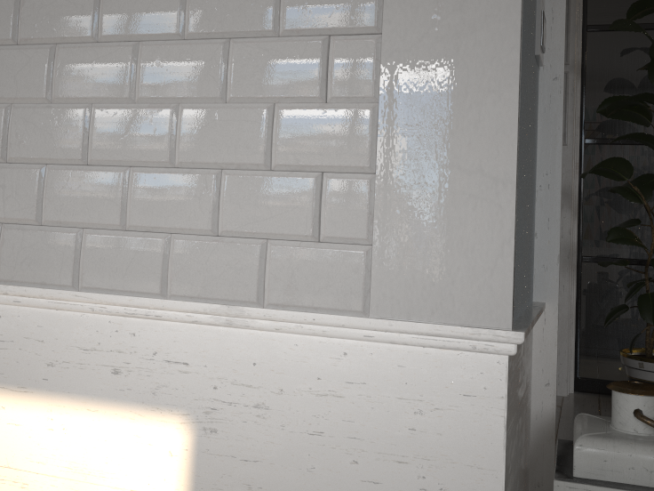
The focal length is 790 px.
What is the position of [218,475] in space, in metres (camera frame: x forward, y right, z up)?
(1.44, -0.19, -0.40)

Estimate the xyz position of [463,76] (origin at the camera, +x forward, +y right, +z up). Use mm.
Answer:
(1265, 223, 276)

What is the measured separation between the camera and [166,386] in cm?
147

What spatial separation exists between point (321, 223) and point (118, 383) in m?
0.50

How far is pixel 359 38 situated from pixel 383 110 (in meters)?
0.13

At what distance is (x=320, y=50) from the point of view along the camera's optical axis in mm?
1342

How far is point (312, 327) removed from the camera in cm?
136

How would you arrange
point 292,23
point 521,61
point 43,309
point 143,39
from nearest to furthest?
point 521,61, point 292,23, point 143,39, point 43,309

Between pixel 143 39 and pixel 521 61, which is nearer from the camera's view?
pixel 521 61

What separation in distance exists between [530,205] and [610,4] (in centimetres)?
262

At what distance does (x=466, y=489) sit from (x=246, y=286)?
0.49 metres

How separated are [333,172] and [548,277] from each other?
2.26 feet

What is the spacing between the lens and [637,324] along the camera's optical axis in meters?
3.82

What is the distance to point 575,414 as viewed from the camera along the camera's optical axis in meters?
3.42

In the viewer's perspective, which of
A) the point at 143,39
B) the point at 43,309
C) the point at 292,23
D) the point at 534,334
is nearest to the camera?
the point at 292,23

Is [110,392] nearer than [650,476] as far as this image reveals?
No

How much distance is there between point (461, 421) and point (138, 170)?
0.72m

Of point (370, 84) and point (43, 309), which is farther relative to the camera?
point (43, 309)

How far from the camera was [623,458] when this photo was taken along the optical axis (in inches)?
56.1

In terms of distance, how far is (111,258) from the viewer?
1.48 meters

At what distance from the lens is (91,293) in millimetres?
1490

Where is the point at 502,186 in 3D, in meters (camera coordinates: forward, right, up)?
(1.25, 0.28, 0.09)

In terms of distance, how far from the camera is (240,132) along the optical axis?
1.39 m
